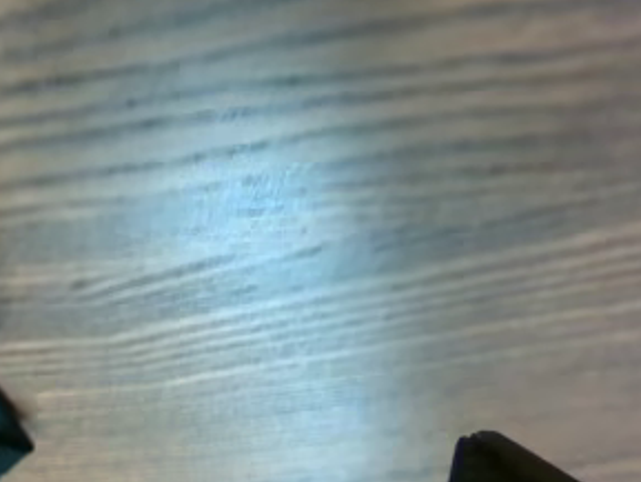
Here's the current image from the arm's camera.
please estimate depth for pixel (296, 276)
A. 78.6 centimeters
B. 16.8 centimeters
C. 36.3 centimeters
B
How far from the camera would you say pixel (393, 372) is?
A. 19.1 centimeters
B. 6.9 centimeters
C. 9.7 centimeters
D. 13.6 centimeters
A
Work out how far pixel (304, 418) is from the camera's viewpoint.
A. 44.5 centimeters
B. 20.1 centimeters
C. 66.2 centimeters
D. 30.0 centimeters
B
Does pixel (83, 367) lie farther from the camera than pixel (242, 456)?
A. No
B. Yes
A
Measure the straight-line distance from pixel (393, 372) to pixel (304, 418).
A. 4.2 centimeters
B. 2.9 centimeters
C. 8.9 centimeters
D. 6.1 centimeters
B
